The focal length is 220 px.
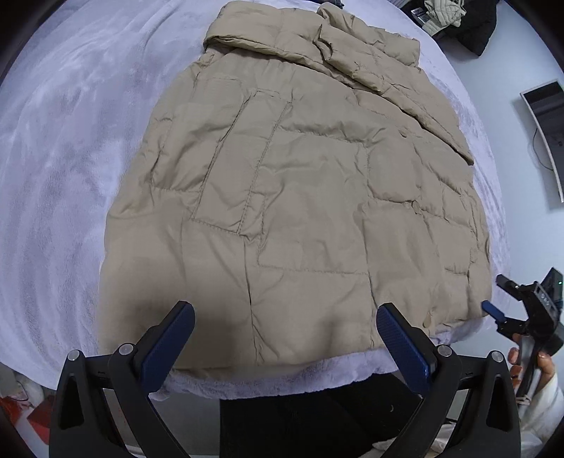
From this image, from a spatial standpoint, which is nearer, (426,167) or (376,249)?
(376,249)

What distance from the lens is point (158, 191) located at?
0.145 m

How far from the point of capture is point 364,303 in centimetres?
18.4

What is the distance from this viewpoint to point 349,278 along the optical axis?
180 millimetres

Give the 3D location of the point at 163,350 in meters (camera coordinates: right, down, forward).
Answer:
(-0.049, 0.044, 0.070)

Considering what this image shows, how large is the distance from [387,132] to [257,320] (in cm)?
23.6

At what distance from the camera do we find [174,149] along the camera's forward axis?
149 mm

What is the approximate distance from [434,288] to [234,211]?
22.8 centimetres

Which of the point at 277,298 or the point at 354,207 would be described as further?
the point at 354,207

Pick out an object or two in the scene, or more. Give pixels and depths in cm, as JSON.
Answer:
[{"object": "beige jacket", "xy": [300, 197], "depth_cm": 17.9}]

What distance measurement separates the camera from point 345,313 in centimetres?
18.1

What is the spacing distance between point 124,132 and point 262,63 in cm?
17.1

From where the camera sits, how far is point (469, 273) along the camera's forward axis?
256 millimetres

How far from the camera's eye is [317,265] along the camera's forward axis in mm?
174

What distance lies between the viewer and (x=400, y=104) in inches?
10.00

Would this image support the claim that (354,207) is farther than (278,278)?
Yes

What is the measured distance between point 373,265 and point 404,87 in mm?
310

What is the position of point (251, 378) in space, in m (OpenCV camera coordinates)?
(-0.027, 0.113, 0.153)
